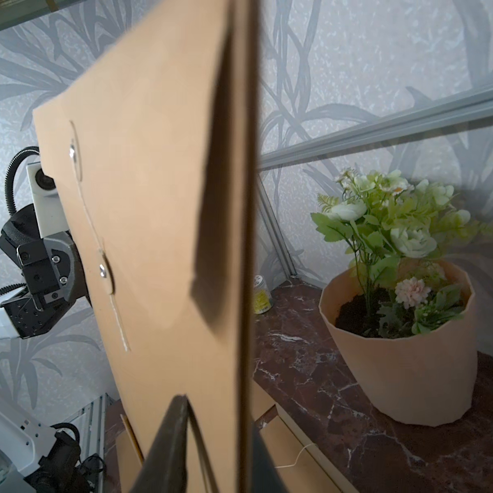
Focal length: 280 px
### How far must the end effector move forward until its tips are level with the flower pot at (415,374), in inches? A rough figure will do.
8 in

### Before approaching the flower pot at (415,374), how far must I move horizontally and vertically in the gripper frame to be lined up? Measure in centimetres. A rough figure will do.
Right 28 cm, down 21 cm

